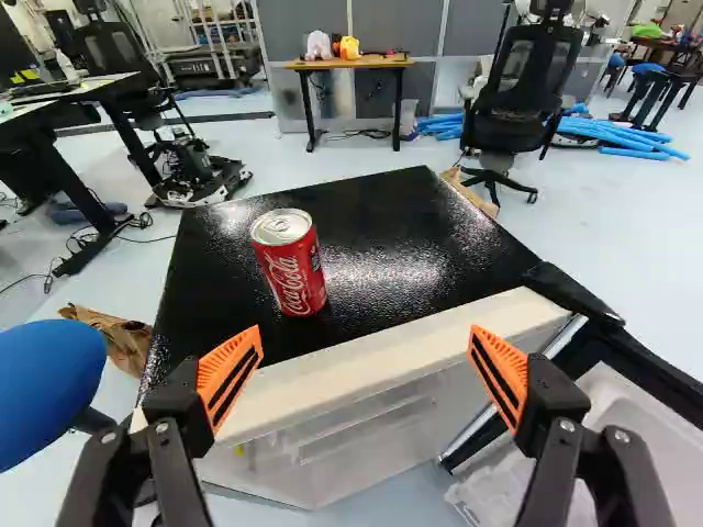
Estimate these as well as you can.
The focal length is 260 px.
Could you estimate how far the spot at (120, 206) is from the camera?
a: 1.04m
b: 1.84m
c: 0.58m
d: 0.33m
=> b
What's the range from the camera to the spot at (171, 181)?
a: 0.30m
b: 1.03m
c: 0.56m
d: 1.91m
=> d
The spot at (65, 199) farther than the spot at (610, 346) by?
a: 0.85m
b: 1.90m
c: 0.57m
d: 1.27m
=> b
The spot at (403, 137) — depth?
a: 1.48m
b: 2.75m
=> b
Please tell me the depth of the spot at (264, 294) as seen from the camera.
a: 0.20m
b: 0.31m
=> b
